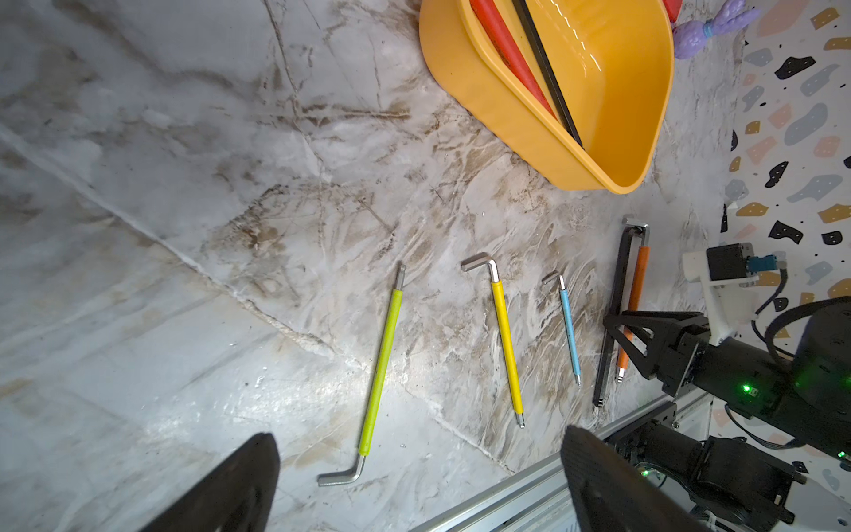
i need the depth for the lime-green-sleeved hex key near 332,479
approximately 8.8 inches
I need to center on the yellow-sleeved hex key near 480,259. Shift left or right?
right
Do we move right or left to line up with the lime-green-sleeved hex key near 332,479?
left
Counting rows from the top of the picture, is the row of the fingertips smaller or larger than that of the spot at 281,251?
larger
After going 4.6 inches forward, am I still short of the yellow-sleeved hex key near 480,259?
yes
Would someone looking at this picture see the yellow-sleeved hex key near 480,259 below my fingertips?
no
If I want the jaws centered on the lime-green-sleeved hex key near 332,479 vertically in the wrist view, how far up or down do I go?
5.5 inches down
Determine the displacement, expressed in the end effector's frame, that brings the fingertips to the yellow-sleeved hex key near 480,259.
2.1 inches right, 0.8 inches down and 7.2 inches forward
